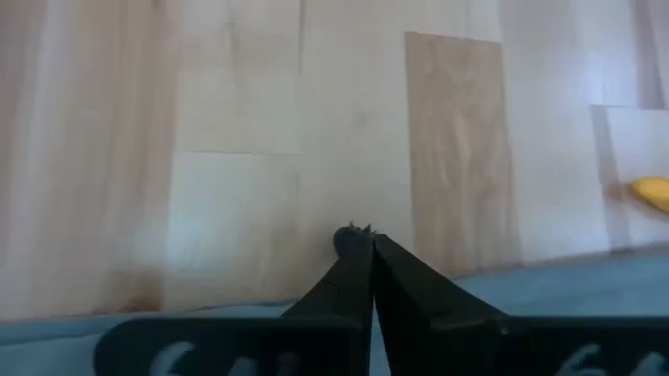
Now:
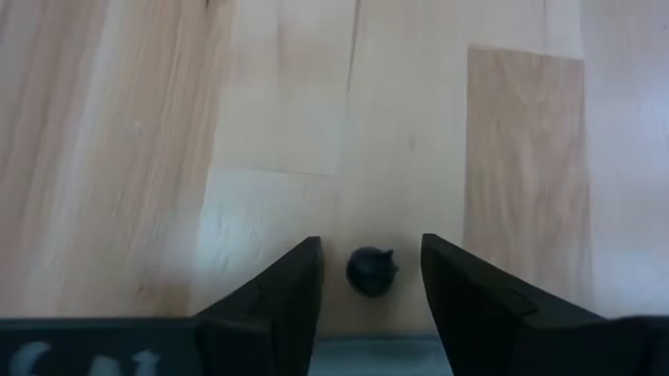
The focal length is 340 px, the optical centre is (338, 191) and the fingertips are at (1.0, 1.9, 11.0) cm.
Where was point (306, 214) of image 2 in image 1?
[272, 193]
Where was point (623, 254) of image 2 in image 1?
[540, 207]
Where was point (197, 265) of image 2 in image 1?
[170, 253]
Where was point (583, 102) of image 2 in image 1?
[503, 79]
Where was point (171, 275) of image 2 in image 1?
[145, 264]
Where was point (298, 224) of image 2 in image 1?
[265, 203]
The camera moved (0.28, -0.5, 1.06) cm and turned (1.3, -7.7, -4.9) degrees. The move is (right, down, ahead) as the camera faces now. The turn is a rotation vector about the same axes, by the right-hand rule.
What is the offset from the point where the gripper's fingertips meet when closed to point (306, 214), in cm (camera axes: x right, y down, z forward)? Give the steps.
Same point in image 1: (272, 193)
Lens distortion: small
With the camera's turn undone = (272, 193) rotated by (-1.3, 7.7, 4.9) degrees = (318, 197)
Parallax in y = 197 − 214 = -17 px
Pixels from centre = 197 − 191 = 6 px
Depth = (focal length × move down − pixels from centre × move ahead) ÷ parallax = (340 × (-0.5) − 6 × 1.06) ÷ (-17) = (-170 − 6.36) ÷ (-17) = -176.36 ÷ (-17) = 10.4 cm
Right of the camera = (x − centre x) × depth ÷ focal length = (306 − 338) × 10.4 ÷ 340 = -1.0 cm
Down from the camera = (y − centre y) × depth ÷ focal length = (214 − 191) × 10.4 ÷ 340 = 0.7 cm
Offset = (right, down, depth) − fingertips = (-1.0, 0.7, 10.4) − (1.0, 1.9, 11.0) = (-2.0, -1.2, -0.6) cm
Would the fingertips close on that exact spot? maybe
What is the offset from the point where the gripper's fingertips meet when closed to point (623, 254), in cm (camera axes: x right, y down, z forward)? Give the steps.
Same point in image 1: (540, 207)
Lens distortion: small
With the camera's turn undone = (540, 207) rotated by (-1.3, 7.7, 4.9) degrees = (605, 238)
Parallax in x = 605 − 623 = -18 px
Pixels from centre = 605 − 338 = 267 px
Depth = (focal length × move right − pixels from centre × move ahead) ÷ parallax = (340 × 0.28 − 267 × 1.06) ÷ (-18) = (95.2 − 283.02) ÷ (-18) = -187.82 ÷ (-18) = 10.4 cm
Right of the camera ≈ 8.9 cm
Down from the camera ≈ 2.0 cm
Offset = (right, down, depth) − fingertips = (8.9, 2.0, 10.4) − (1.0, 1.9, 11.0) = (7.9, 0.1, -0.6) cm
Would the fingertips close on that exact spot? no
